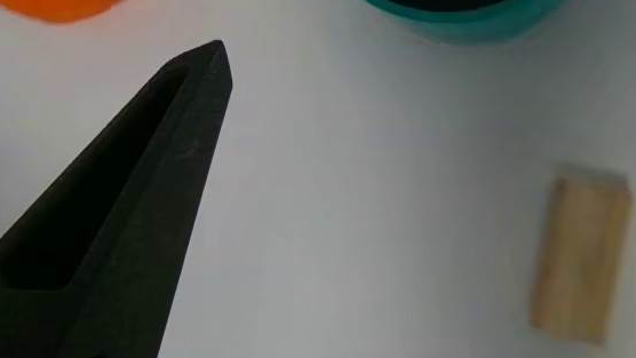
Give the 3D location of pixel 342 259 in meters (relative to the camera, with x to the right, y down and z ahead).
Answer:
(0.012, 0.035, 0.342)

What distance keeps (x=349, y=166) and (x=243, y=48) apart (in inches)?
3.03

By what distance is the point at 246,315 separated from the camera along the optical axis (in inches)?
13.96

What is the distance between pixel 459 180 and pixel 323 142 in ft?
0.214

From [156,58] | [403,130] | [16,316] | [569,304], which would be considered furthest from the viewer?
[156,58]

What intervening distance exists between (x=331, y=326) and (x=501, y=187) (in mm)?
98

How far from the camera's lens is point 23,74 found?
39.6 centimetres

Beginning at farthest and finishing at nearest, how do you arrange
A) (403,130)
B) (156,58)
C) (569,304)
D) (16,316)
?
(156,58)
(403,130)
(569,304)
(16,316)

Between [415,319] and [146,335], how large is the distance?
24.2 centimetres

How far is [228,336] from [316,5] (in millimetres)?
157

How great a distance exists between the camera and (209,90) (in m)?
0.122

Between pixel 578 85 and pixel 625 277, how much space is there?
0.085 m

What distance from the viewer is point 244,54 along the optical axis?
36.0 centimetres

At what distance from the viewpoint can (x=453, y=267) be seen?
12.83 inches

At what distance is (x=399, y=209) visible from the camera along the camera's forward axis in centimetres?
33.4

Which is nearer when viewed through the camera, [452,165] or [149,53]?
[452,165]

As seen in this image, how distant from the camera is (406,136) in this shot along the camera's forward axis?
33.4cm

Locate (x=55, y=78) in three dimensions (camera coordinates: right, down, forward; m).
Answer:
(-0.127, -0.051, 0.391)

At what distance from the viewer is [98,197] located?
0.328 feet

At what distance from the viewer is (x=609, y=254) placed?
293mm

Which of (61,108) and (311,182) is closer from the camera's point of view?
(311,182)

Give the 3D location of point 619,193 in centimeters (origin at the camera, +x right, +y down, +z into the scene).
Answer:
(12.4, 0.7, 29.3)
